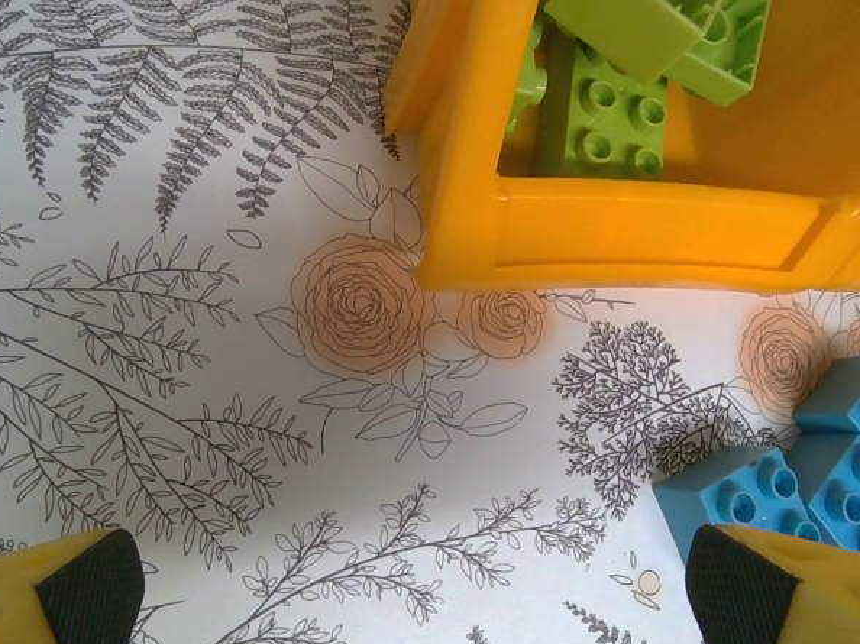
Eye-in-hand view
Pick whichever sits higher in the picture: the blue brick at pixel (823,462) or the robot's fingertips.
The blue brick at pixel (823,462) is higher in the picture.
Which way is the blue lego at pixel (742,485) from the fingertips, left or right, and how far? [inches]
3.6 inches to the right or so.
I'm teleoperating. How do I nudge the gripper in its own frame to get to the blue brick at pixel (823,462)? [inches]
The gripper should go 5.0 inches to the right, 1.3 inches down and 2.7 inches forward.
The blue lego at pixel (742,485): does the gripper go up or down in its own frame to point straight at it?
To aim directly at the blue lego at pixel (742,485), the end effector must shift, in its own frame, down.
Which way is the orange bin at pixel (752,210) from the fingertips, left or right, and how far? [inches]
3.4 inches to the right or so.
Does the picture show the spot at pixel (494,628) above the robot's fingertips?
No.
